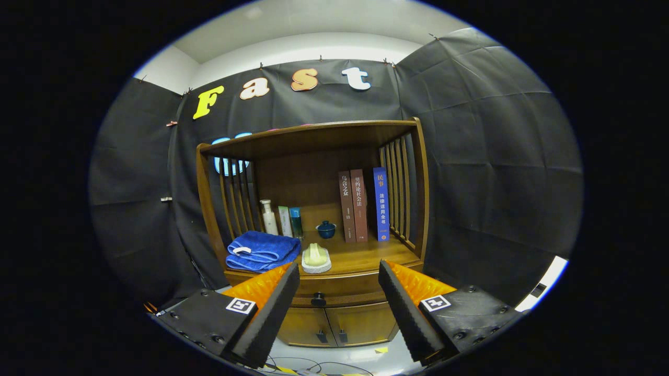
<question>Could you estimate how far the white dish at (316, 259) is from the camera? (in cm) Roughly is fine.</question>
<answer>37 cm or so.</answer>
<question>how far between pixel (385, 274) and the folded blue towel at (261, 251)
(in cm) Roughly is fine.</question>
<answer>About 37 cm.</answer>
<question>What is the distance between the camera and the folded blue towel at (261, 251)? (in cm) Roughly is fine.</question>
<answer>The camera is 39 cm from the folded blue towel at (261, 251).</answer>
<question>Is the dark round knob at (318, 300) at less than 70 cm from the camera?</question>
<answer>Yes.</answer>
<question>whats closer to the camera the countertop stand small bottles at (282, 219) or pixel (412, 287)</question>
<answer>It's pixel (412, 287).</answer>
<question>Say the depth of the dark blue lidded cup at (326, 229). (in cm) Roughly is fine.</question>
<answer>The dark blue lidded cup at (326, 229) sits about 58 cm away.</answer>
